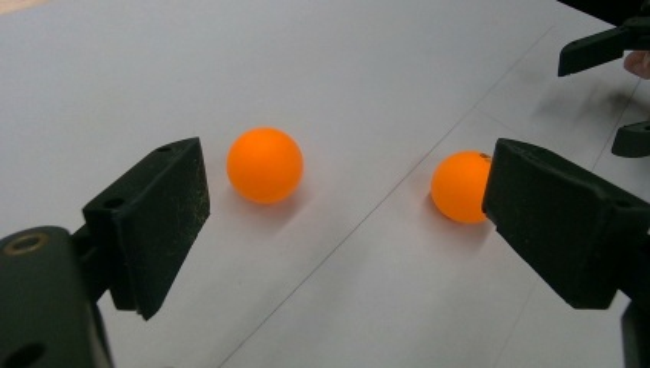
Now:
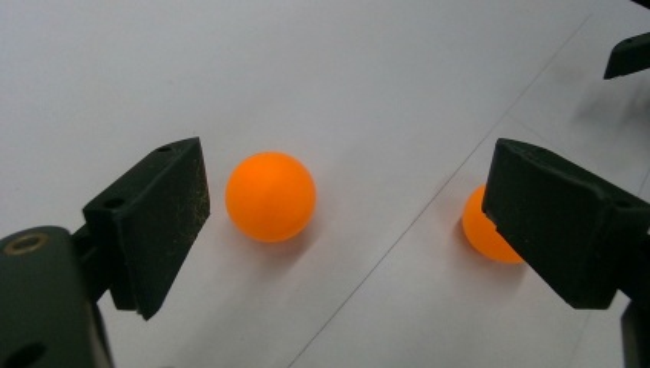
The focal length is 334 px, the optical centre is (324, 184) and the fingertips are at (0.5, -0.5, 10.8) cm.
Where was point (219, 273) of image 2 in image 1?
[221, 230]
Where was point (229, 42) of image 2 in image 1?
[230, 47]
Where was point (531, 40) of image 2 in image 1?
[498, 47]
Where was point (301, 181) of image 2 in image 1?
[291, 154]
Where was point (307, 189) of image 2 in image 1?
[296, 161]
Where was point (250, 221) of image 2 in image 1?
[248, 187]
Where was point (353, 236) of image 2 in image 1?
[336, 203]
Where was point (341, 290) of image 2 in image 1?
[325, 246]
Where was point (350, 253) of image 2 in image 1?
[333, 217]
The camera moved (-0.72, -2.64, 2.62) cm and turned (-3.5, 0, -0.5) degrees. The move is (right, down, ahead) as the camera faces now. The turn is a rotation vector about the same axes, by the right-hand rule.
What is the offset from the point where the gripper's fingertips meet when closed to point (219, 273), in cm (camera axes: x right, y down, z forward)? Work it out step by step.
Match in image 1: (221, 230)
Lens distortion: small
Corrected for the turn = (221, 230) rotated by (3.5, 0, 0.5) degrees = (221, 208)
Shift in y = 208 - 273 = -65 px
Pixels from centre = 208 - 184 = 24 px
Depth = (focal length · move down - pixels from centre · move ahead) / shift = (334 · (-2.64) - 24 · 2.62) / (-65) = (-881.76 - 62.88) / (-65) = -944.64 / (-65) = 14.5 cm
Right of the camera = (x - centre x) · depth / focal length = (219 - 324) · 14.5 / 334 = -4.6 cm
Down from the camera = (y - centre y) · depth / focal length = (273 - 184) · 14.5 / 334 = 3.9 cm
From the fingertips = (right, down, depth) - fingertips = (-4.6, 3.9, 14.5) - (0.5, -0.5, 10.8) = (-5.1, 4.4, 3.7) cm
Between the fingers? no
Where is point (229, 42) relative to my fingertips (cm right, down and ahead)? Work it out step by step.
Match in image 1: (230, 47)
Lens distortion: small
Corrected for the turn = (230, 47) rotated by (3.5, 0, 0.5) degrees = (229, 22)
Shift in y = 22 - 42 = -20 px
Pixels from centre = 22 - 184 = -162 px
Depth = (focal length · move down - pixels from centre · move ahead) / shift = (334 · (-2.64) - (-162) · 2.62) / (-20) = (-881.76 - (-424.44)) / (-20) = -457.32 / (-20) = 22.9 cm
Right of the camera = (x - centre x) · depth / focal length = (229 - 324) · 22.9 / 334 = -6.5 cm
Down from the camera = (y - centre y) · depth / focal length = (42 - 184) · 22.9 / 334 = -9.7 cm
From the fingertips = (right, down, depth) - fingertips = (-6.5, -9.7, 22.9) - (0.5, -0.5, 10.8) = (-7.0, -9.2, 12.1) cm
Between the fingers? no
